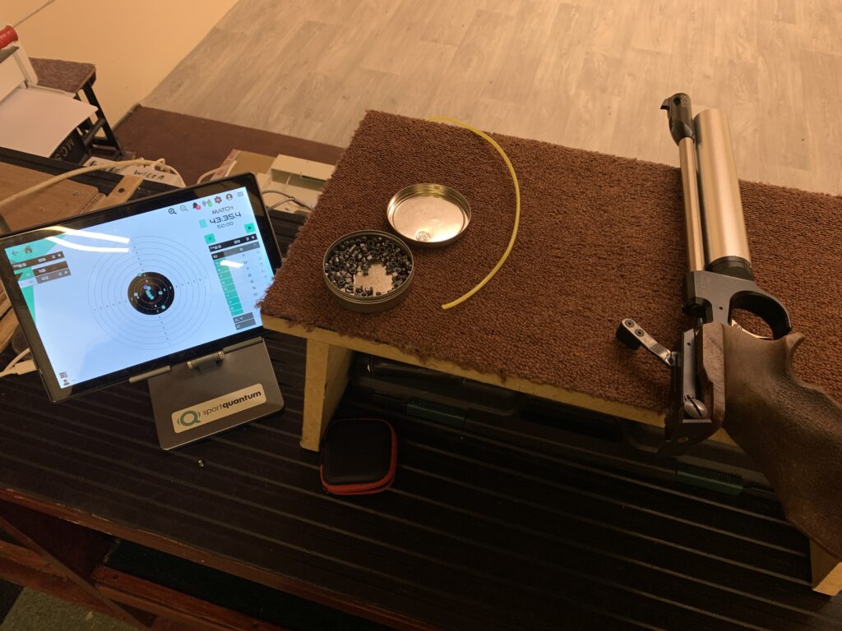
**Kindly provide the distance between the tablet stand located at [212, 393] and the wooden bench leg located at [322, 388]. Give it in inches. Just the number.**
4.9

**Work out how far the tablet stand is from the camera's viewpoint. Give it in inches. Just the number.**
26.5

**the point at [229, 429] or the open pellet tin located at [368, 270] nearer to camera**
open pellet tin located at [368, 270]

**I need to know which of the point at [13, 270] and the point at [493, 441] is farther from the camera.**
point at [493, 441]

**Depth reading at the wooden bench leg located at [322, 388]? Give it in inches. Just the number.**
23.8

**What is the distance between the camera and the point at [174, 262]? Give it in inches. Just the number.**
24.1

